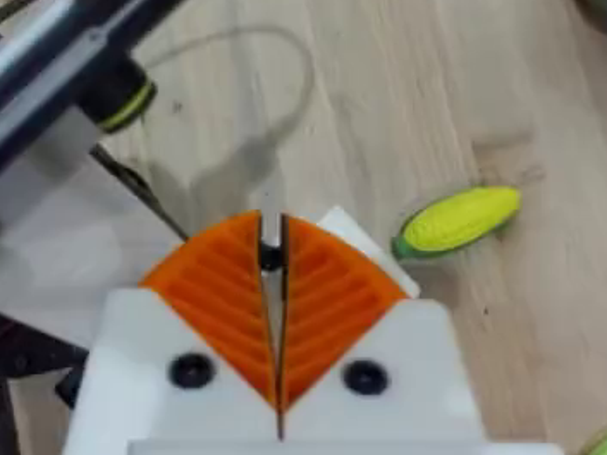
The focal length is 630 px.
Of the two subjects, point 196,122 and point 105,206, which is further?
point 196,122

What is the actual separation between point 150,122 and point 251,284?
31.4 cm

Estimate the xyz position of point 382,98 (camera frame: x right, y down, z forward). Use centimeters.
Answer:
(5.7, -9.4, 45.7)

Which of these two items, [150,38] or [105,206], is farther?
[150,38]

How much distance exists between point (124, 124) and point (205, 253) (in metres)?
0.041

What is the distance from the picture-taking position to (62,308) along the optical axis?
205mm

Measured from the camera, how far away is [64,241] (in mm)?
190

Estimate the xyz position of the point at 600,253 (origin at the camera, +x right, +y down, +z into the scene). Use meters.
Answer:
(0.208, 0.018, 0.454)

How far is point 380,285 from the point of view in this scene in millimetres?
170

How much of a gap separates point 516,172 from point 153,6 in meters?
0.361

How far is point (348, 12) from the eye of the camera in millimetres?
461

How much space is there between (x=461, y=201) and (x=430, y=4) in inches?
5.97

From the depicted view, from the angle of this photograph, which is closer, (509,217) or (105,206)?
(105,206)

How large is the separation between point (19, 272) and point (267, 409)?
97 millimetres

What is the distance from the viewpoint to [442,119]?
457 mm

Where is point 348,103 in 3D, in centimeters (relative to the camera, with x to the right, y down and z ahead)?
(3.2, -9.0, 45.7)

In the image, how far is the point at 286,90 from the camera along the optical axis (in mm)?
456

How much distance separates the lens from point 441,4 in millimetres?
463

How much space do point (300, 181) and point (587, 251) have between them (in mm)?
208

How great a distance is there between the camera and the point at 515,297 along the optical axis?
45.1 centimetres

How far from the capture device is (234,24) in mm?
458
